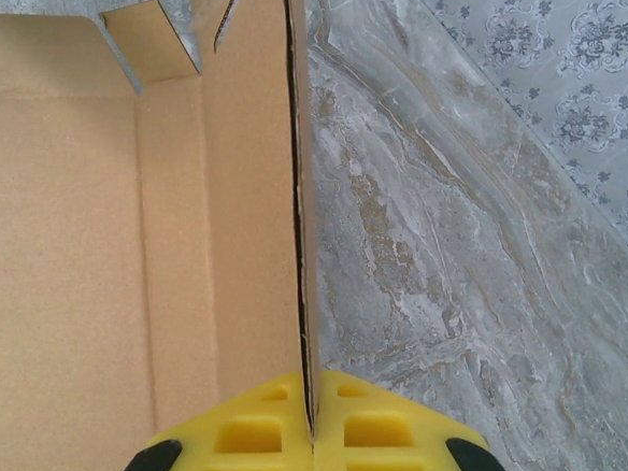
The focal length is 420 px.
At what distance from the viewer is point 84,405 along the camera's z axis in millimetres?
251

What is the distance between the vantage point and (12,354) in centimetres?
24.4

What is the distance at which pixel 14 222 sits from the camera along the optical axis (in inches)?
9.81

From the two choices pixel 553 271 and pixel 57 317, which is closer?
pixel 57 317

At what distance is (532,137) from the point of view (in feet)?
1.51

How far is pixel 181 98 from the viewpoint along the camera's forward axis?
253 mm

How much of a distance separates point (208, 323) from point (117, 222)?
85mm

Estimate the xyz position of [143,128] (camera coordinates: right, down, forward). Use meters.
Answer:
(-0.106, -0.067, 0.259)

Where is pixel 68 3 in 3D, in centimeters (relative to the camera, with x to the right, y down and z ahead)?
(-21.8, -20.5, 36.4)

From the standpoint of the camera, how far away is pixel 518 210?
0.43 metres

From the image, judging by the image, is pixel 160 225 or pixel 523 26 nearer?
pixel 160 225

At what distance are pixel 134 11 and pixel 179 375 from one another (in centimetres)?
21.1

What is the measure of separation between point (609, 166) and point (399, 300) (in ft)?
0.90

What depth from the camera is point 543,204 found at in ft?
1.44

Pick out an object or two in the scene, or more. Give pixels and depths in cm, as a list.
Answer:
- paper box (70, 244): 25.5 cm

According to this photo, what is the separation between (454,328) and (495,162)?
18.0 centimetres

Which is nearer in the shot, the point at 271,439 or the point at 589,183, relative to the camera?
the point at 271,439

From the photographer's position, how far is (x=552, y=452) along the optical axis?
37.6 centimetres
